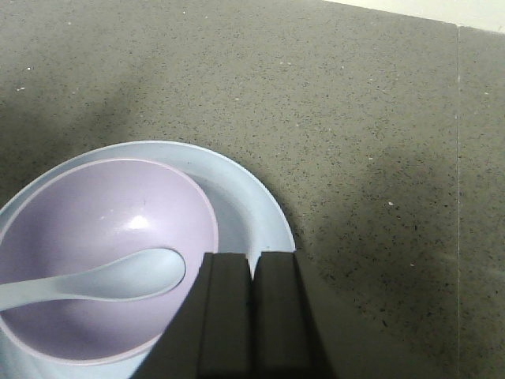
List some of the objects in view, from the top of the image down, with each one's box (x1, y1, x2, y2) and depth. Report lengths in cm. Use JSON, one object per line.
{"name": "light blue plate", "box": [0, 141, 295, 379], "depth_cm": 30.6}
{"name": "purple bowl", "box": [0, 159, 218, 365], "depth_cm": 28.9}
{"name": "light blue spoon", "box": [0, 249, 185, 311], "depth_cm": 27.7}

